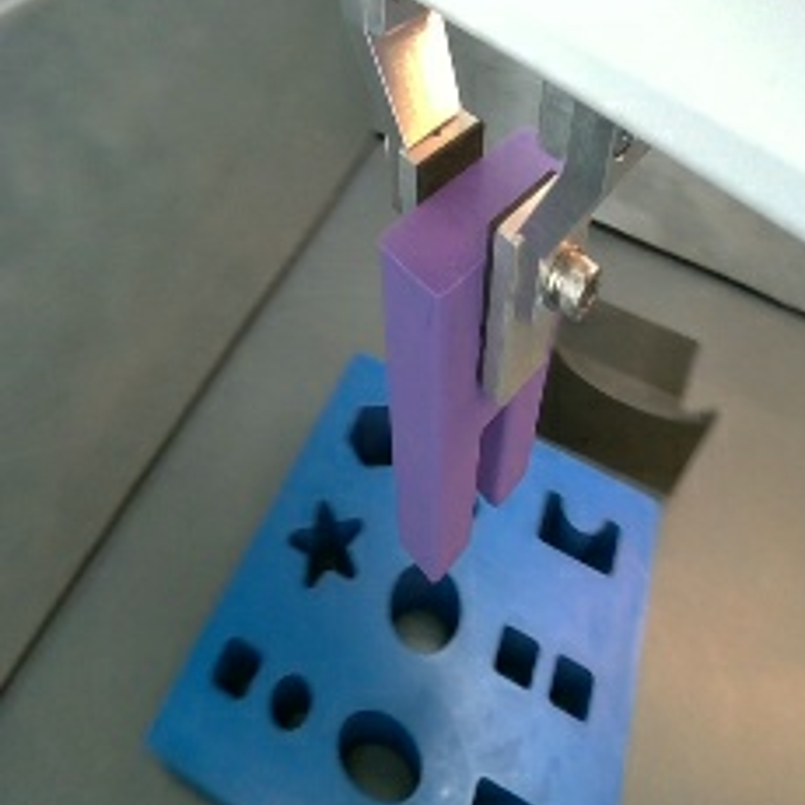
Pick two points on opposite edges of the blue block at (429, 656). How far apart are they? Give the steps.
Real span ≈ 22.5 cm
Edge pixels: (243, 563), (625, 754)
Apparent span = √((625 - 243)² + (754 - 563)²) = 427 px
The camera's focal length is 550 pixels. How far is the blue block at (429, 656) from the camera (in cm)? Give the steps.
Depth = focal length · real span / apparent span = 550 · 22.5 / 427 = 29.0 cm
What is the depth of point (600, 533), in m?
0.361
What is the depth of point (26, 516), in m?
0.325
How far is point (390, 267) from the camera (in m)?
0.128
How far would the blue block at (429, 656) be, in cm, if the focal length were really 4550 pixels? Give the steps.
Depth = focal length · real span / apparent span = 4550 · 22.5 / 427 = 239.8 cm
